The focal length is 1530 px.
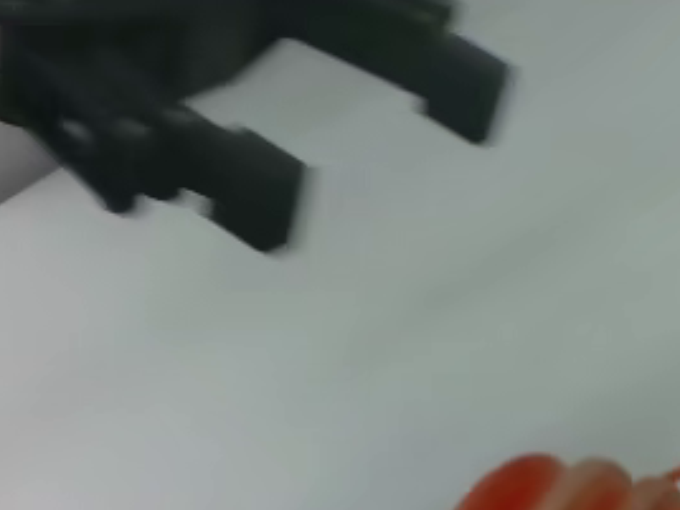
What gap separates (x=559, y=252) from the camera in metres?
0.55

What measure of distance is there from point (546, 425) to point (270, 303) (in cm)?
18.6

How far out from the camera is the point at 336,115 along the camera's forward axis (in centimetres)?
76.5

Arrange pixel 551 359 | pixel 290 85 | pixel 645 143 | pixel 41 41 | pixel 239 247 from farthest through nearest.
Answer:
1. pixel 290 85
2. pixel 239 247
3. pixel 645 143
4. pixel 551 359
5. pixel 41 41

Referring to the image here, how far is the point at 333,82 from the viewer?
0.81 metres

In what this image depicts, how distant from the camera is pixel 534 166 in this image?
0.62 meters

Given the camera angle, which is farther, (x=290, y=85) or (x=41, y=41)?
(x=290, y=85)

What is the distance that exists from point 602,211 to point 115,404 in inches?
8.17

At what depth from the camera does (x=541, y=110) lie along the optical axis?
65.8cm

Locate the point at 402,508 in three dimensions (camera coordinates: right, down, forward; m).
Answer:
(0.019, 0.078, 0.471)

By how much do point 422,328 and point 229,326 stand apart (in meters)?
0.10

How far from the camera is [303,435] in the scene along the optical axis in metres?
0.53

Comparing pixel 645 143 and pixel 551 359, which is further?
pixel 645 143

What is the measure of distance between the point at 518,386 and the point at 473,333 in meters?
0.05

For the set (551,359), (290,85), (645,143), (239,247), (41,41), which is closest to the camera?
(41,41)

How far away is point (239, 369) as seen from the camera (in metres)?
0.59

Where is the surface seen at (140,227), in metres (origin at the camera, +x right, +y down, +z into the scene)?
(-0.096, -0.013, 0.761)

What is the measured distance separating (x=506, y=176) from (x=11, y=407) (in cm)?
22.9

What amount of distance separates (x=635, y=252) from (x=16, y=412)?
0.907 ft

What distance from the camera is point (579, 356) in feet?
1.62

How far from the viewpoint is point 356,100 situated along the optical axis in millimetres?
771

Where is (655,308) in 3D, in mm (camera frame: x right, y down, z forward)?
(103, 17, 494)

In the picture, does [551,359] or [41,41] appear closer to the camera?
[41,41]
